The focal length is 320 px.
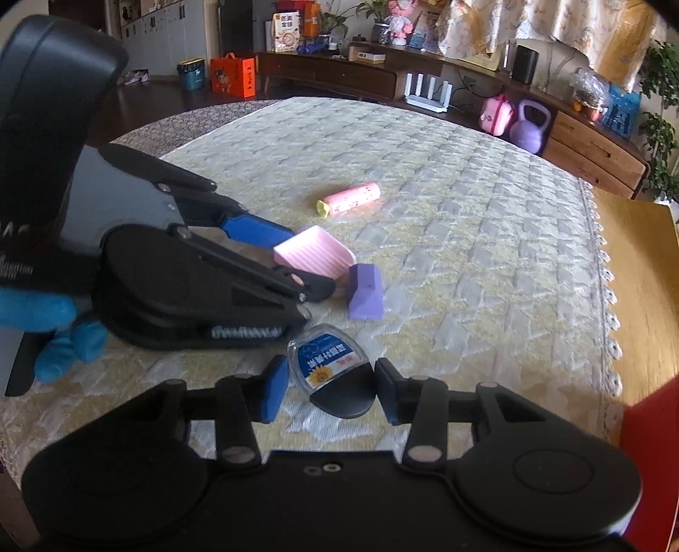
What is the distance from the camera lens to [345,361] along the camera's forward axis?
134 mm

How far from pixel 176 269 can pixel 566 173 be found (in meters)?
0.563

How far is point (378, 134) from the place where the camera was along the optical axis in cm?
39.0

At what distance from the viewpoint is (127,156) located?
5.10 inches

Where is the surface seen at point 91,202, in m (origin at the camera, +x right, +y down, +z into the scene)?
(-0.084, -0.030, 0.083)

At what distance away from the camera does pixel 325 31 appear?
169.8 cm

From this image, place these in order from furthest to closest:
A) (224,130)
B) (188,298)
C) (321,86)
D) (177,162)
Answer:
1. (321,86)
2. (224,130)
3. (177,162)
4. (188,298)

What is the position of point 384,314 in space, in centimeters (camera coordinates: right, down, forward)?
(3.3, 1.6, 20.2)

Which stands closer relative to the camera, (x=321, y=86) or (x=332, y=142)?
(x=332, y=142)

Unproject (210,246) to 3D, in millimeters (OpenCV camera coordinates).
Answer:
(-49, -18, 120)

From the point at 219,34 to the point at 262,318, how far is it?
9.911ft

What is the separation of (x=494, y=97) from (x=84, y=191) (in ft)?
5.577

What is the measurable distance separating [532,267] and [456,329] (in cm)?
11.5

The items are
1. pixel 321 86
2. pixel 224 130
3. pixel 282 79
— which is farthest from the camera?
pixel 282 79

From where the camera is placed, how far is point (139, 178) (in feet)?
0.404

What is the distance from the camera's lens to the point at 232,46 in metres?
1.914

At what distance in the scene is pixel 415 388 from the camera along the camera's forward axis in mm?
97

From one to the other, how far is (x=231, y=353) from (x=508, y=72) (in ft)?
6.186

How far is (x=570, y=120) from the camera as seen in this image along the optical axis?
0.959 meters

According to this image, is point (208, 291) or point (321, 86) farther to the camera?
point (321, 86)

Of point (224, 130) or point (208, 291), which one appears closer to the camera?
point (208, 291)

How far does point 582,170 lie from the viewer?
1.041 meters

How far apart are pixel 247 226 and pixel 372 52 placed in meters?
1.850
